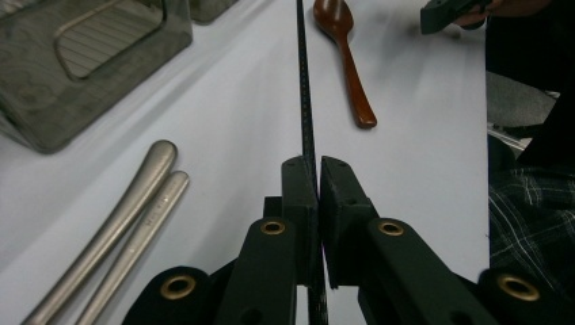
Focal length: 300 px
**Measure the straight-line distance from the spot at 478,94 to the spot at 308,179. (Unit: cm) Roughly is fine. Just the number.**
26

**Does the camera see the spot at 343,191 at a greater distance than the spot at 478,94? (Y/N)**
N

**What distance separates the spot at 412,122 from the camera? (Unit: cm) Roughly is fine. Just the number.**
24

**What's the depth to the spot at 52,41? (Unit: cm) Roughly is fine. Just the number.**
15

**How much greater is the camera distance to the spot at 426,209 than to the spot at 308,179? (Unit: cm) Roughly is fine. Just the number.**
10

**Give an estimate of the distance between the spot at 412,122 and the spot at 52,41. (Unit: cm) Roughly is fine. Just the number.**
24

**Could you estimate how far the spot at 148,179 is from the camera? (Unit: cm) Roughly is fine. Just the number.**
17

